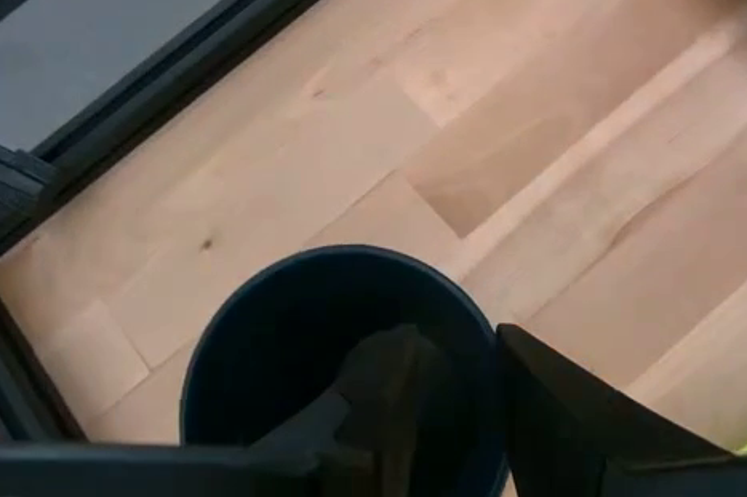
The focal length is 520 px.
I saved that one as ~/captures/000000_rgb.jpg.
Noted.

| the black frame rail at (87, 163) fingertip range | 226 millimeters |
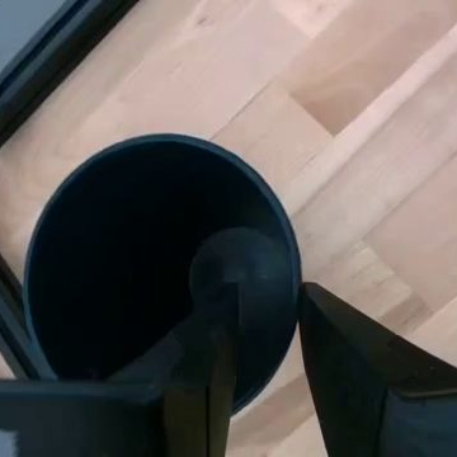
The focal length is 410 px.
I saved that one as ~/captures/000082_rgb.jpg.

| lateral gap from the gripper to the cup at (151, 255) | left: 40 millimeters |
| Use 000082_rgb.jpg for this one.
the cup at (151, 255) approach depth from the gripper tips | 50 millimeters |
